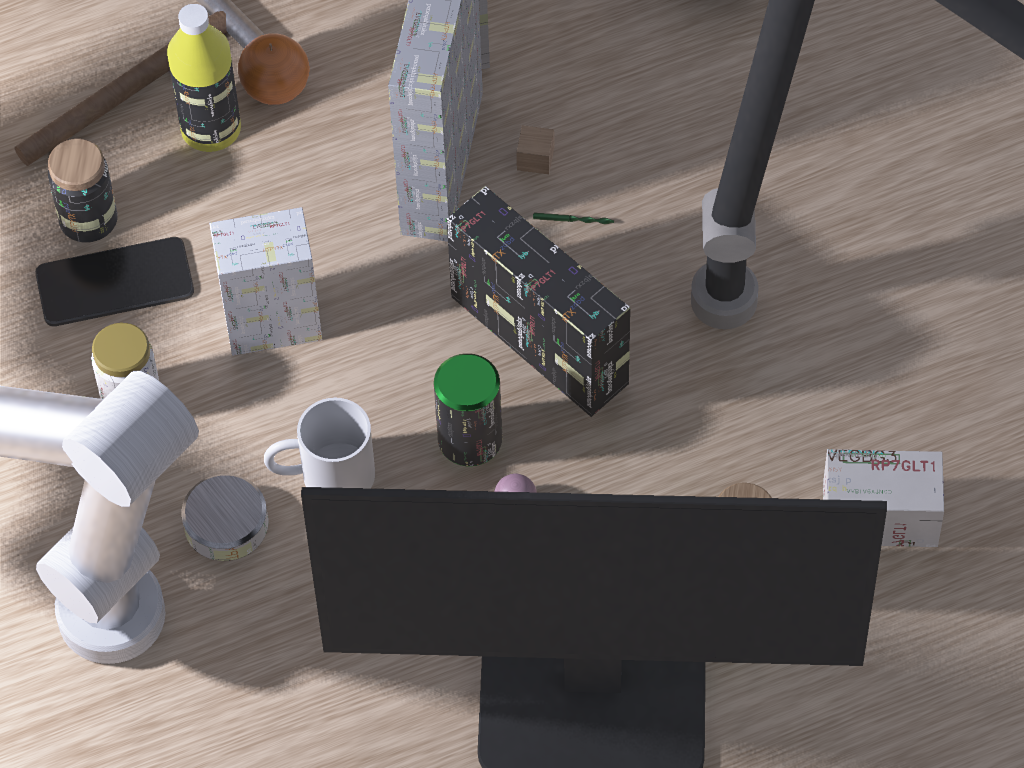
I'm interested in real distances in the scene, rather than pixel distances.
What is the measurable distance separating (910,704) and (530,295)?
1.810ft

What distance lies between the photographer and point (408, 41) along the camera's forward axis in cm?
358.3

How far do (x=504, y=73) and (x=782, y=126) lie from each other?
30.7 cm

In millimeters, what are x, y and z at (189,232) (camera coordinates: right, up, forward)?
(-341, 160, 3802)

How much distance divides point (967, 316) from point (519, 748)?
676mm

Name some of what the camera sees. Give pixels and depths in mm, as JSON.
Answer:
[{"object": "monitor", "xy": [593, 604], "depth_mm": 3327}, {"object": "mug", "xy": [330, 446], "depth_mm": 3665}]

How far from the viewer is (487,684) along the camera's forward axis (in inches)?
138.62

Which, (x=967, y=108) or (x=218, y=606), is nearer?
(x=218, y=606)

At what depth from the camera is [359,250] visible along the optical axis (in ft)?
12.426

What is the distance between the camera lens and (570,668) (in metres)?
3.470

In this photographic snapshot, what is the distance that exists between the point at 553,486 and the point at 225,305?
0.379 meters

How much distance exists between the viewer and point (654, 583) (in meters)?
3.285

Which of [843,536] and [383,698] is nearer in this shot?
[843,536]

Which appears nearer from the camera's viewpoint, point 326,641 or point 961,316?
point 326,641

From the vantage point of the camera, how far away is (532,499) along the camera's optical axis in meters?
3.156

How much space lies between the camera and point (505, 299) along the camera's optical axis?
11.965ft

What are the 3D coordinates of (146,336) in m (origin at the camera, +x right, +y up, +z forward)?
(-0.367, 0.048, 3.610)

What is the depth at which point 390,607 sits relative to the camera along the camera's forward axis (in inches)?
131.80
